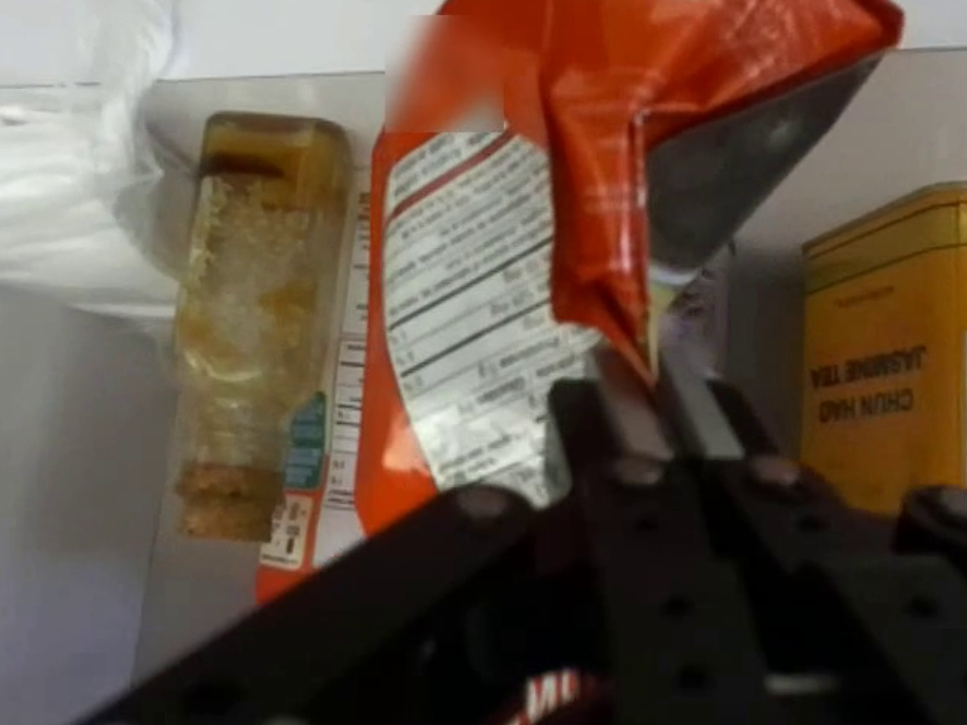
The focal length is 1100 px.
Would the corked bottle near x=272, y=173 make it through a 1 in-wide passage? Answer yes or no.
No.
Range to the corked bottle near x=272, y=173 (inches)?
I'd say 12.4 in.
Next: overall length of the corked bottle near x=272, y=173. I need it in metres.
Probably 0.119 m.
